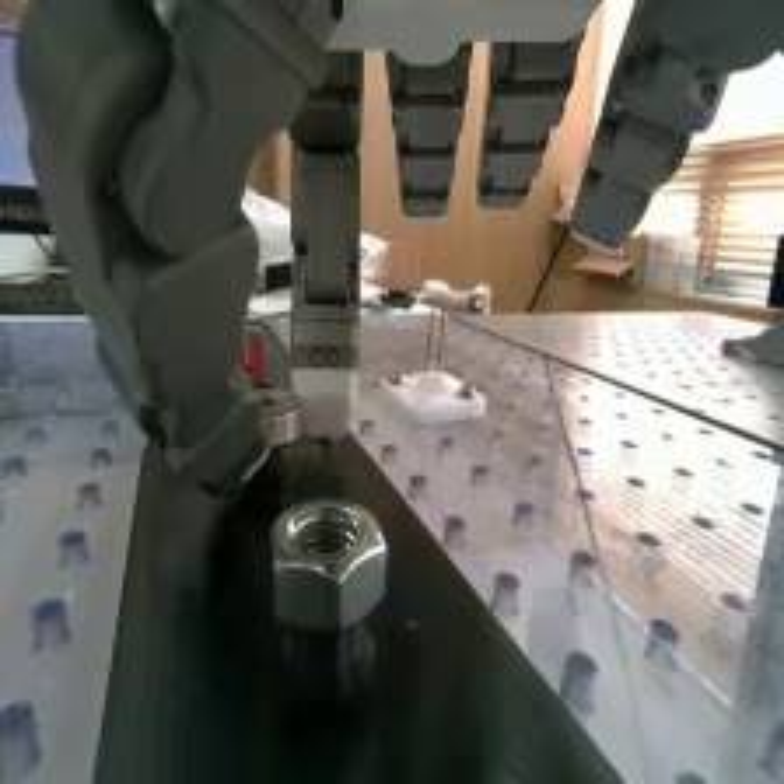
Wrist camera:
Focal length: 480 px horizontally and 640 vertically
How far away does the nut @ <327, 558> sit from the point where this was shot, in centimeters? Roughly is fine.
7cm.

